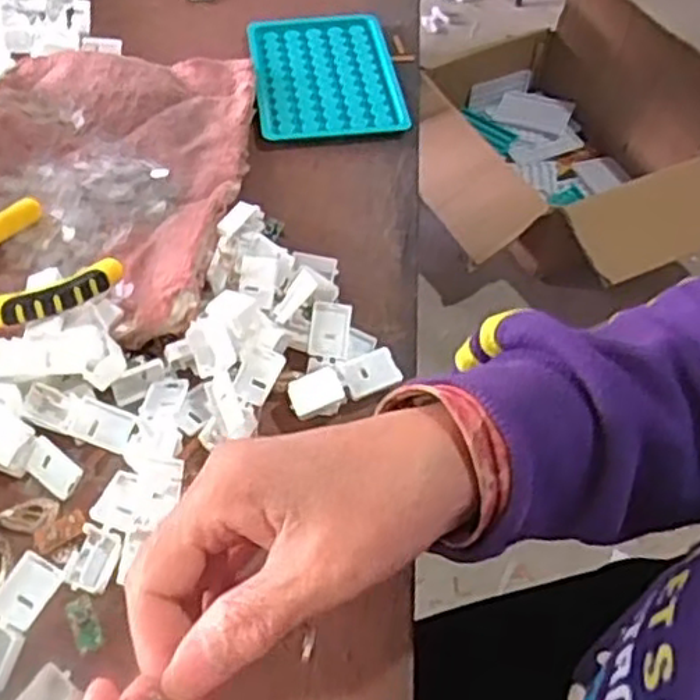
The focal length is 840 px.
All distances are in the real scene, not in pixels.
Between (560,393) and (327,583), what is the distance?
0.351 ft

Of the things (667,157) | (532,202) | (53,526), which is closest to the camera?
(53,526)

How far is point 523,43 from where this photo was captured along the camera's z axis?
1554 mm

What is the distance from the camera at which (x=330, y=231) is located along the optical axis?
0.49 metres

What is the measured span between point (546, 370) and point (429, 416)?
0.172ft

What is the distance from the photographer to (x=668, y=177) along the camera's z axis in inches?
52.67

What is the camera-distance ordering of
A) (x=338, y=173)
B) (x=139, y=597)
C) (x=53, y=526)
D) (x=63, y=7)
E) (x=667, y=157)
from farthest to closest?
1. (x=667, y=157)
2. (x=63, y=7)
3. (x=338, y=173)
4. (x=53, y=526)
5. (x=139, y=597)

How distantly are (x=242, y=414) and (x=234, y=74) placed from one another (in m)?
0.27

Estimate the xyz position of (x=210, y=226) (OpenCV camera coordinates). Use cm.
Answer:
(-7.5, -6.7, 44.5)

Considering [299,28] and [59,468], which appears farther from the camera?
[299,28]

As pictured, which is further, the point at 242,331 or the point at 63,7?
the point at 63,7

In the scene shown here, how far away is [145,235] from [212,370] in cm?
10.8

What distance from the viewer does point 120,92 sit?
1.748 ft

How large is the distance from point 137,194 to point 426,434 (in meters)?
0.28

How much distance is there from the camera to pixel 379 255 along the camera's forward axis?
0.48m

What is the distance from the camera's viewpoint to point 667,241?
1.33 meters

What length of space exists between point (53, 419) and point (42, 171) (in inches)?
6.82

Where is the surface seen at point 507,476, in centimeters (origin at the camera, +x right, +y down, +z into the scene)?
(4.9, 3.9, 27.6)

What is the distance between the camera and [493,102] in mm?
1581

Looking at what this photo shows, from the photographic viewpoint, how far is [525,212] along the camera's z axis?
130.2cm

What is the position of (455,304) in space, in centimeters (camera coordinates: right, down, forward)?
(17.1, -7.8, 140.4)

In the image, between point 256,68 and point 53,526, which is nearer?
point 53,526

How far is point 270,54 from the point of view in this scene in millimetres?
580
